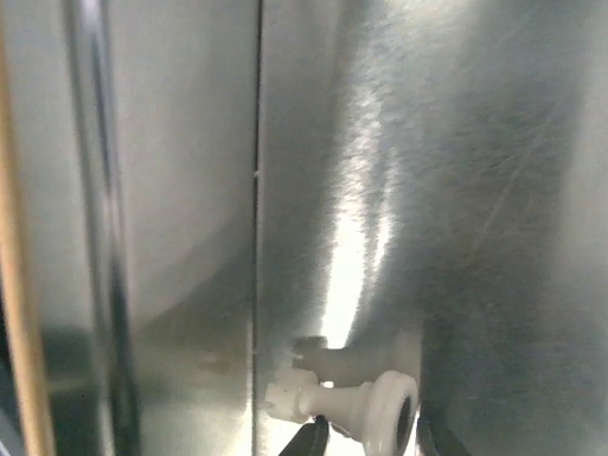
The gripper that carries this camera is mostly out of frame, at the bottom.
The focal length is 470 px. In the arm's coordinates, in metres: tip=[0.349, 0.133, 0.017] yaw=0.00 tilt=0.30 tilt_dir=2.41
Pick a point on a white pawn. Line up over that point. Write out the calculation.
White pawn: at (373, 412)
Spot straight below the gripper: (373, 445)
Offset right in the image ≈ 0.001 m
Offset up in the image ≈ 0.011 m
Image right, in the arm's axes = (cos(yaw), sin(yaw)) = (cos(0.00), sin(0.00)) = (1.000, 0.000)
Image up, in the arm's axes = (-sin(yaw), cos(yaw)) = (0.000, 1.000)
Move = offset right × image right + offset up × image up = 0.001 × (1.000, 0.000) + 0.011 × (0.000, 1.000) = (0.001, 0.011) m
Target = tip + move = (0.349, 0.133) + (0.001, 0.011) = (0.350, 0.144) m
Distance to move = √(0.001² + 0.011²) = 0.011 m
Lined up to begin with (within 0.02 m)? 0.011 < 0.02, so yes
